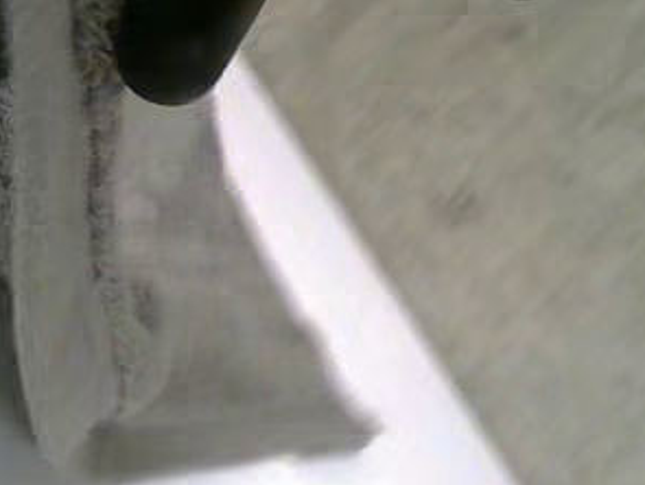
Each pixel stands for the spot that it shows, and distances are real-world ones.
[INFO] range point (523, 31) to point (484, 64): 3.2 cm.
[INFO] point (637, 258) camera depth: 56.0 cm.
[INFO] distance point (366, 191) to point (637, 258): 18.0 cm.
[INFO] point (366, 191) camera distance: 63.3 cm.
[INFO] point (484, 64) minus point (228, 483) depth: 24.8 cm.
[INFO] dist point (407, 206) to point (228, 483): 31.0 cm.
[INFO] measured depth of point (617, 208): 56.5 cm.
